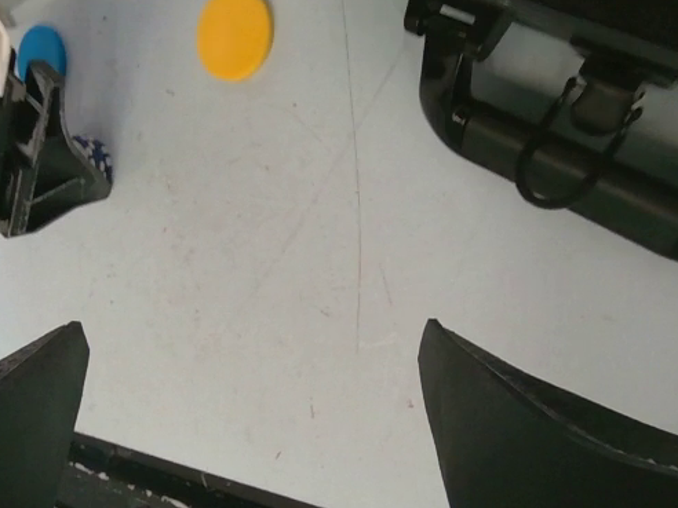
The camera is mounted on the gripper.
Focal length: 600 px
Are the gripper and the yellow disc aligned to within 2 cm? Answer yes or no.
no
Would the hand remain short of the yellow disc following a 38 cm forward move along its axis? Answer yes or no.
no
